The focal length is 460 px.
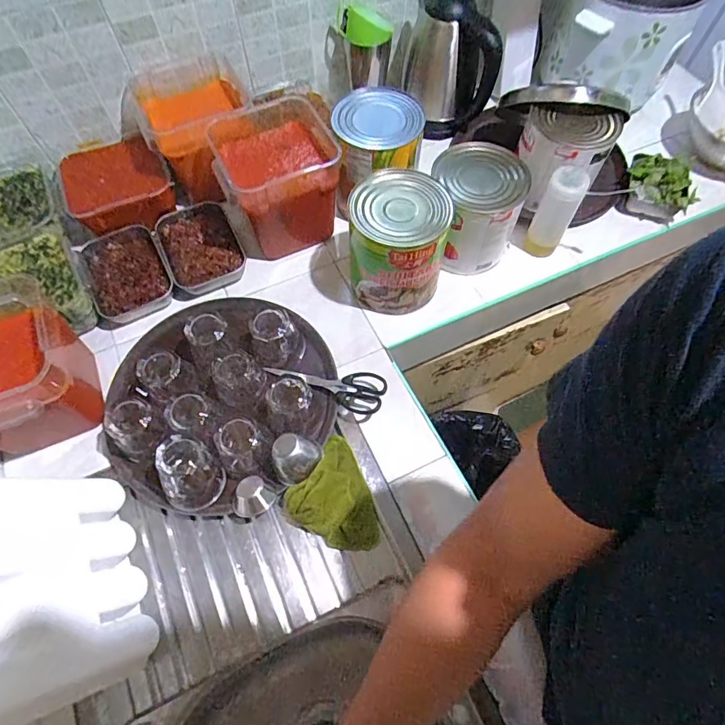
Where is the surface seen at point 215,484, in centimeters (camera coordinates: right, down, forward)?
(-20.7, 17.1, 64.0)

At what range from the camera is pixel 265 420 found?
70.0 cm

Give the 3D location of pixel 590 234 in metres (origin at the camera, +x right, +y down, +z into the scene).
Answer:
(0.430, -0.241, 0.860)

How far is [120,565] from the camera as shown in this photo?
1.928ft

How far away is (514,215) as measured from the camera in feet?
2.336

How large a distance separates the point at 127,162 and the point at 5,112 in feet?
0.607

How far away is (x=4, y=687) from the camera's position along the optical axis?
407mm

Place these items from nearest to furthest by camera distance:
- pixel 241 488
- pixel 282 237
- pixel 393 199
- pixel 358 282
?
pixel 241 488 < pixel 393 199 < pixel 358 282 < pixel 282 237

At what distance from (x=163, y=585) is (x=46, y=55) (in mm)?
809

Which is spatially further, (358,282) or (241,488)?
(358,282)

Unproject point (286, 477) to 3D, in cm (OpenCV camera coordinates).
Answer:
(-10.4, 15.8, 62.7)

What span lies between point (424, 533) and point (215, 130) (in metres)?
0.711

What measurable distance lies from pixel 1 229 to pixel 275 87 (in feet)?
1.834

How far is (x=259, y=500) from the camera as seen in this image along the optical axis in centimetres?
61.8

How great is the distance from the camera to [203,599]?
60.2 cm

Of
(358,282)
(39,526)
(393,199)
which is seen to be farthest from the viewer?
(358,282)

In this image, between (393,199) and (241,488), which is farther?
(393,199)

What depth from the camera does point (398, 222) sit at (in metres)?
0.656

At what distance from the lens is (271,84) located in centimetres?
90.1

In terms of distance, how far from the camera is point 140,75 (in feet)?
2.555

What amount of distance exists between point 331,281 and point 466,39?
1.592 feet

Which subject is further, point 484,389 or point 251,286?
point 484,389

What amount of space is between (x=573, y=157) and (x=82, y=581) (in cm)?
92.3
